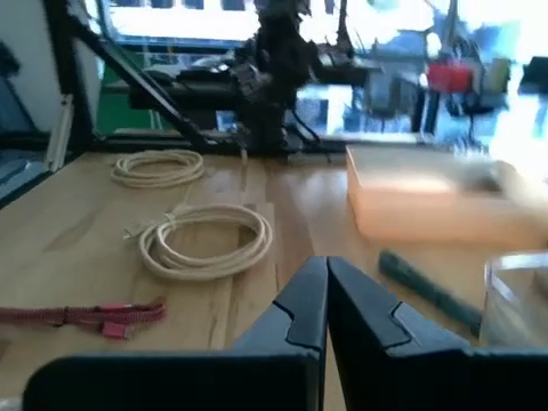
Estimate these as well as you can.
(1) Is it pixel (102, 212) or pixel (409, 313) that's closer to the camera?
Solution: Pixel (409, 313).
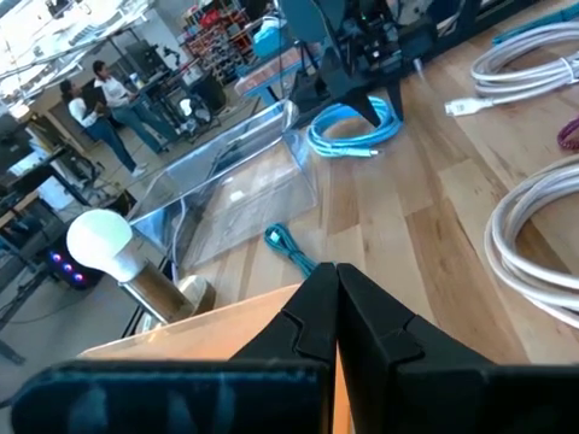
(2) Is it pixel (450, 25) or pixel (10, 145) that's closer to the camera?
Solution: Pixel (450, 25).
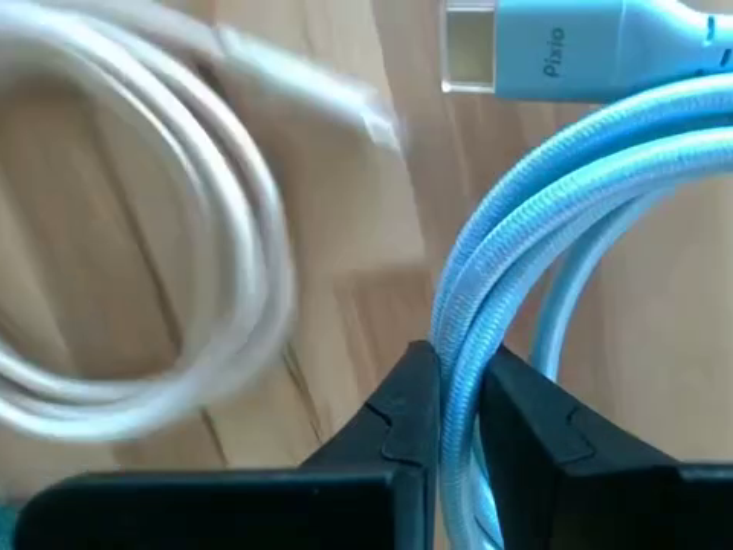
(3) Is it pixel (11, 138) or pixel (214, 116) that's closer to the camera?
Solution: Pixel (214, 116).
